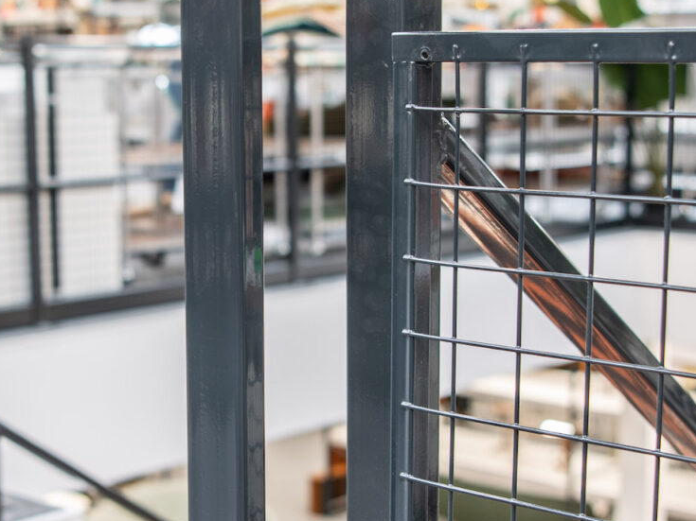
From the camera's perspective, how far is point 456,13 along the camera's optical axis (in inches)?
423

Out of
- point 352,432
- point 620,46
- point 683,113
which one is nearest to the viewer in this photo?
point 683,113

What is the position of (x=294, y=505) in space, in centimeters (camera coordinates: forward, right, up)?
(1285, -50, -230)

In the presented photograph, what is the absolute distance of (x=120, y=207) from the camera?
5468 mm

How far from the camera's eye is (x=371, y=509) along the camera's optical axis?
1.10m

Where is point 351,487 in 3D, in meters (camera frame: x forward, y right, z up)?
(1.13, 0.00, -0.19)

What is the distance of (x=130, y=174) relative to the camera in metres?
5.42

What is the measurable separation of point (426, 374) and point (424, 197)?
14 cm

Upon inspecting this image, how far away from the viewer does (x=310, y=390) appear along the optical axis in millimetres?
5941

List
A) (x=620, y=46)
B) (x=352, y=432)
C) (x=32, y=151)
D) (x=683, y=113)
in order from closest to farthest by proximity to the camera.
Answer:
(x=683, y=113)
(x=620, y=46)
(x=352, y=432)
(x=32, y=151)

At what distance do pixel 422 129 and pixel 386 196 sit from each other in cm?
6

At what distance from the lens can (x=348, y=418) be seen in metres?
1.07

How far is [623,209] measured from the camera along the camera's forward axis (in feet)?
25.2

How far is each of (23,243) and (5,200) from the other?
0.58 ft

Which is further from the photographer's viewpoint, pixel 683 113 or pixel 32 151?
pixel 32 151

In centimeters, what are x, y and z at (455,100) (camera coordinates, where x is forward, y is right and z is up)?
(107, 8, 12)

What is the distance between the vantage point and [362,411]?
1.10m

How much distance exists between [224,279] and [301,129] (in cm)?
825

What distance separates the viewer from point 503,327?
6835 millimetres

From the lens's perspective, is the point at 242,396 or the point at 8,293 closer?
the point at 242,396

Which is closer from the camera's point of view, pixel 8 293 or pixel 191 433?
pixel 191 433

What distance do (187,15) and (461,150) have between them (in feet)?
0.83

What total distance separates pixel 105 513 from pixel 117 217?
5.43 metres
